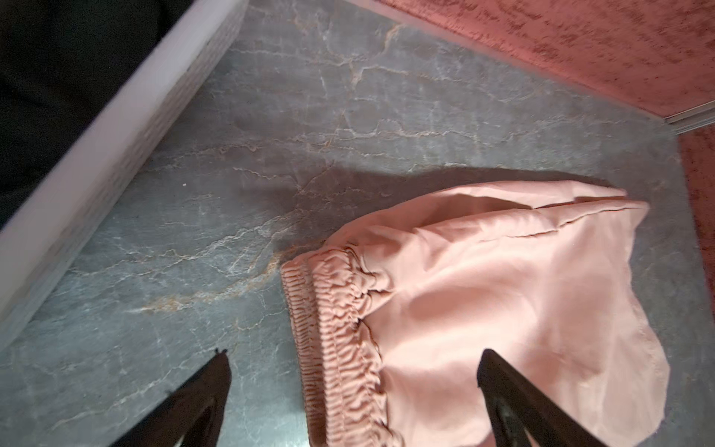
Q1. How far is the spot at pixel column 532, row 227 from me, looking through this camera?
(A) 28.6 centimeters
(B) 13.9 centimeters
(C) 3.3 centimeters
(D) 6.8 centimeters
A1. (A) 28.6 centimeters

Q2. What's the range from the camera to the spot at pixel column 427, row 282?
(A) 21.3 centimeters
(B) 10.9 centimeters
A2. (A) 21.3 centimeters

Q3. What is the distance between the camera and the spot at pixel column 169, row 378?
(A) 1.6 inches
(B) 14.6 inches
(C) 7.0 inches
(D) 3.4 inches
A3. (C) 7.0 inches

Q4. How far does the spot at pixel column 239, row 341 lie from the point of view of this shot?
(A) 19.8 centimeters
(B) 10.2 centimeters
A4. (A) 19.8 centimeters

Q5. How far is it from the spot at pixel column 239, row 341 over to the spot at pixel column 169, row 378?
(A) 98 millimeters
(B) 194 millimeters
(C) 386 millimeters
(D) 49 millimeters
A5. (D) 49 millimeters

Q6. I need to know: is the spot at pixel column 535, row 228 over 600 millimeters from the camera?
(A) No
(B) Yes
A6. (A) No

